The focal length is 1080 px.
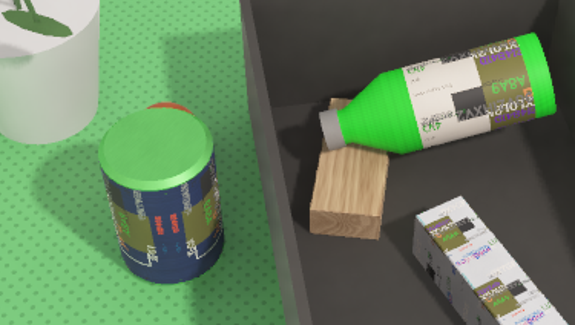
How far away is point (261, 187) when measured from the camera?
32.83 inches

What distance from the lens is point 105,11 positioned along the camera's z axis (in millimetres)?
980

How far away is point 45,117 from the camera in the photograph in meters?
0.844

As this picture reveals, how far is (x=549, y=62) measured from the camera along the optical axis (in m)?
0.888

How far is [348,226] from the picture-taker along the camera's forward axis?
0.785m

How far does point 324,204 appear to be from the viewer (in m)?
0.779
